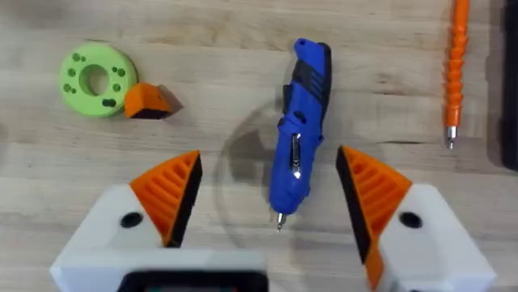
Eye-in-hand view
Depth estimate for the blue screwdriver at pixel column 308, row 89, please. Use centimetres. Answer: 33.8
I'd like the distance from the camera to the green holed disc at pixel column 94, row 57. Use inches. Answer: 14.0
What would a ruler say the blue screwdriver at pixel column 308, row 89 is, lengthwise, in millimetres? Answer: 201
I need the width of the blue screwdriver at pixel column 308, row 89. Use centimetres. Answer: 5.3
